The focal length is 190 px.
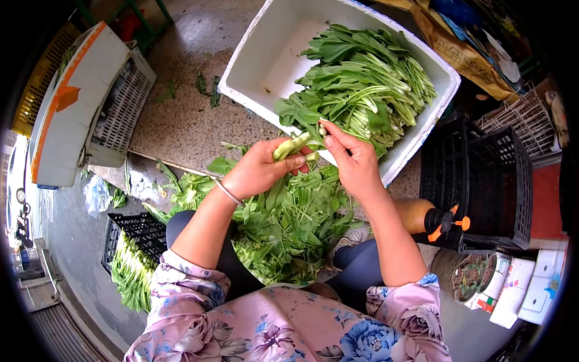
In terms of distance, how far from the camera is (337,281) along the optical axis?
1.313ft

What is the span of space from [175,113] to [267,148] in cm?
68.1

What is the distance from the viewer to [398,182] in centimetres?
66.8

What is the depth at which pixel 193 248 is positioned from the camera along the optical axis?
234mm

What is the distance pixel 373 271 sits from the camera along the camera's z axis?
313 mm

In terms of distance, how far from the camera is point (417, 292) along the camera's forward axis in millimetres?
203

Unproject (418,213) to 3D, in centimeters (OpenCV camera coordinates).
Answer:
(37.1, 9.0, 44.0)

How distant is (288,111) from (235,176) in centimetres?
27.7

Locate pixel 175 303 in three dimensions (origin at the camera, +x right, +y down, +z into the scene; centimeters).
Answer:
(-15.8, 16.7, 18.2)

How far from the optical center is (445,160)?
1.764 ft

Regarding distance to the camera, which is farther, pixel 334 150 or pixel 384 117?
pixel 384 117

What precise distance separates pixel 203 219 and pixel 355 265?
0.34 metres

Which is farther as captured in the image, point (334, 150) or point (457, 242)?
point (457, 242)

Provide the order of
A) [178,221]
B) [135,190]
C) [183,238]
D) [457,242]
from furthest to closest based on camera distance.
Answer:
[135,190] > [457,242] > [178,221] > [183,238]

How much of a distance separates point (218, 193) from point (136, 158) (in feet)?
3.08

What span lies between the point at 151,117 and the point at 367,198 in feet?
3.02

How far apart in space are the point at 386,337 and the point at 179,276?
300 millimetres

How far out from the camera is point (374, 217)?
0.25 metres

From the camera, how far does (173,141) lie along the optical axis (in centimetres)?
65.5

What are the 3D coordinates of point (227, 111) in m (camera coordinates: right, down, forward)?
(-0.241, -0.274, 0.674)

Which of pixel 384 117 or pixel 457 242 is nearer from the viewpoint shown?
pixel 384 117

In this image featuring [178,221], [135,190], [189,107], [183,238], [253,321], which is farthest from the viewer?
[135,190]

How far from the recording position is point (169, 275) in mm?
216
